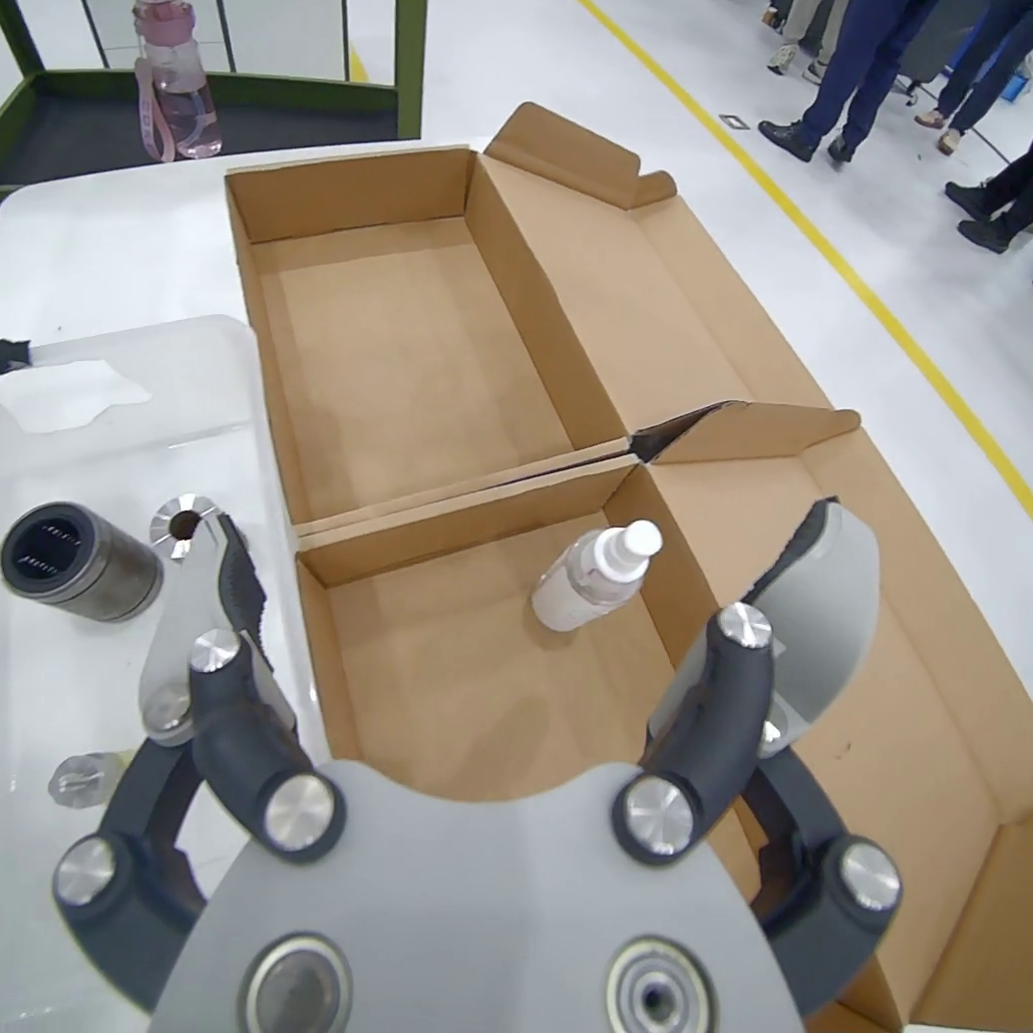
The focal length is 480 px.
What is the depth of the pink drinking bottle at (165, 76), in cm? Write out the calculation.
Actual size ≈ 9.7 cm
Opposite edges: (137, 82), (203, 69)
Size in the image = √((203 − 137)² + (82 − 69)²) = 67 px
Depth = focal length × actual size / size in the image = 480 × 9.7 / 67 = 69.5 cm
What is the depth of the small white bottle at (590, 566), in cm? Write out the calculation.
Actual size ≈ 4.0 cm
Opposite edges: (570, 544), (625, 604)
Size in the image = √((625 − 570)² + (604 − 544)²) = 81 px
Depth = focal length × actual size / size in the image = 480 × 4.0 / 81 = 23.7 cm
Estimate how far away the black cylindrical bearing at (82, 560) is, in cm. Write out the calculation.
Actual size ≈ 5.3 cm
Opposite edges: (66, 611), (98, 516)
Size in the image = √((98 − 66)² + (611 − 516)²) = 100 px
Depth = focal length × actual size / size in the image = 480 × 5.3 / 100 = 25.4 cm
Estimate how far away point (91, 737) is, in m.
0.26
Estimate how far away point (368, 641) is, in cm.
29.9
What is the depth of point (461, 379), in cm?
39.4
